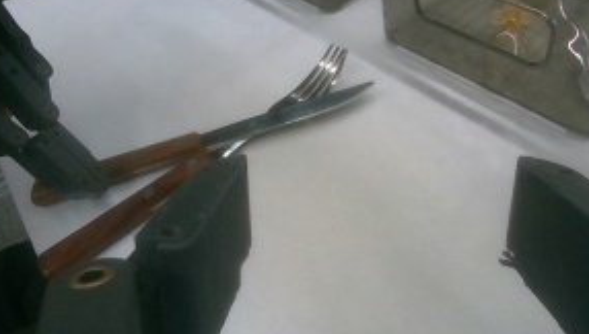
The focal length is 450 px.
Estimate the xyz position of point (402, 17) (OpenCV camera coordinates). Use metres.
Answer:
(0.068, -0.094, 0.272)

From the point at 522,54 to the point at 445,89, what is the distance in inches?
1.99

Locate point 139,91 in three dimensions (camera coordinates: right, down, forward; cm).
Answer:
(-10.7, -5.3, 32.2)

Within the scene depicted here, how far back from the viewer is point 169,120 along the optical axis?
11.65 inches

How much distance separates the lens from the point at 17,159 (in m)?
0.23

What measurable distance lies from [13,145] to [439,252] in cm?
20.4

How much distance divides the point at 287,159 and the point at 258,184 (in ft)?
0.07

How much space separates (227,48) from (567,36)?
228mm

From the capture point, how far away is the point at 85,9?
0.42 metres

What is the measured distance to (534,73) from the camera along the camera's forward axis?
0.708ft

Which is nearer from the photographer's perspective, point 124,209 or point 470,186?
point 470,186

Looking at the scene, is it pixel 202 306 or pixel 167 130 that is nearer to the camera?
pixel 202 306

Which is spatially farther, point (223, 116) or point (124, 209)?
point (223, 116)

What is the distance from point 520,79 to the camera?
226 millimetres

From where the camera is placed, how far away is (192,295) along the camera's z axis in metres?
0.07

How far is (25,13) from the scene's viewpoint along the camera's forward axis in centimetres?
43.4

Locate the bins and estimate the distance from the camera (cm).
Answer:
(522, 21), 21.0 cm

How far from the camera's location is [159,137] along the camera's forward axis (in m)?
0.29
